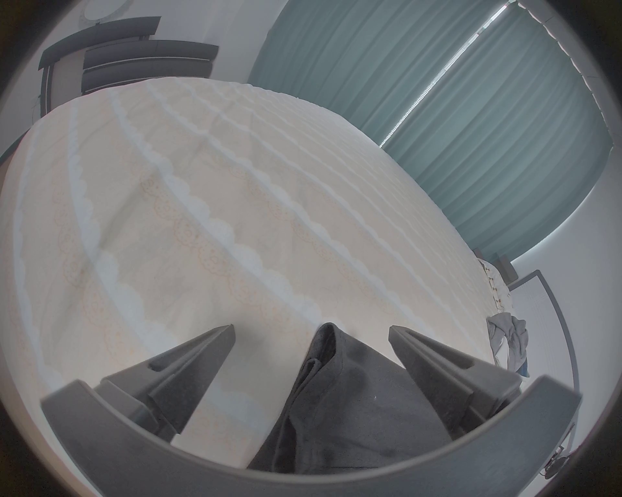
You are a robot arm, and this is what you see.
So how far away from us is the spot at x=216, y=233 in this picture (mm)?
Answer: About 113 millimetres.
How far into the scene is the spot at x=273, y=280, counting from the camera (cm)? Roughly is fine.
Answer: 12 centimetres, roughly.
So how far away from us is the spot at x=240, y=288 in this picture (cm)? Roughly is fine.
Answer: Its depth is about 10 centimetres.
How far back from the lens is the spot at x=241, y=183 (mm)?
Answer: It's roughly 152 millimetres from the lens.
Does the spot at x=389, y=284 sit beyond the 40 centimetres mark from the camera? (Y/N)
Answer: N
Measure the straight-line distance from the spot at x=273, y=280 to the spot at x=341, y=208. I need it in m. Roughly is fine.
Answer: My estimate is 0.14 metres.
